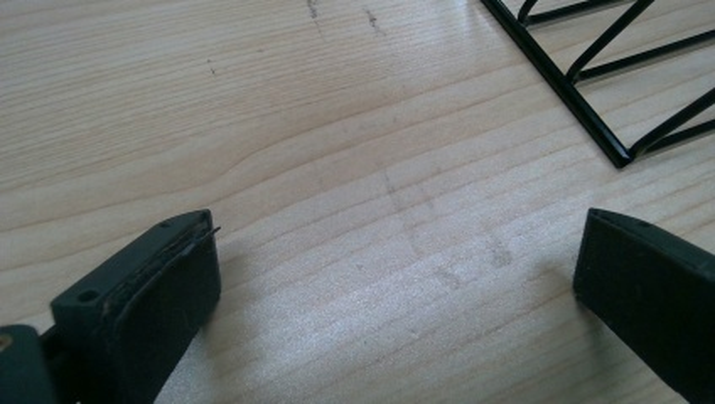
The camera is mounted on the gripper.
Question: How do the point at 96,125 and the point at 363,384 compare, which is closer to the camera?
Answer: The point at 363,384

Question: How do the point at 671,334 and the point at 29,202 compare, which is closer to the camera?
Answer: The point at 671,334

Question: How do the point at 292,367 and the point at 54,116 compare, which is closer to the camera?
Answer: The point at 292,367

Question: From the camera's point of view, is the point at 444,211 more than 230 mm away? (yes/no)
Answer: No

